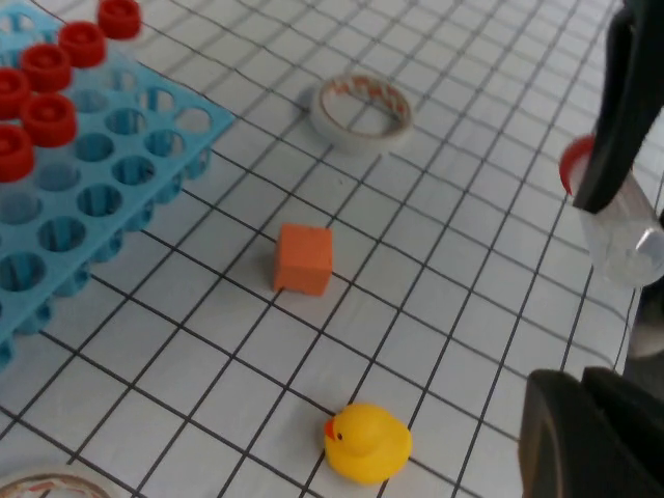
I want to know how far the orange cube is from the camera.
41.4 cm.
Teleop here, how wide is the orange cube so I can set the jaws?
I'd estimate 3.8 cm.
